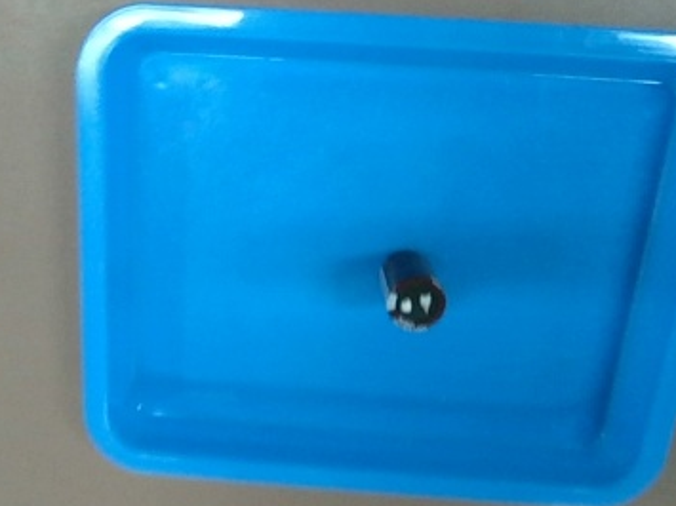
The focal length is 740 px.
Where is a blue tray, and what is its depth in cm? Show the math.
Location: (267, 151)
Edge pixels: (388, 492), (422, 20)
Size in the image = √((422 - 388)² + (492 - 20)²) = 473 px
Real size ≈ 26.4 cm
Depth = focal length · real size / size in the image = 740 · 26.4 / 473 = 41.3 cm
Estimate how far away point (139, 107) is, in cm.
39.9
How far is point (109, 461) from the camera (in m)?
0.473
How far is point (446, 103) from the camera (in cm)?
39.1
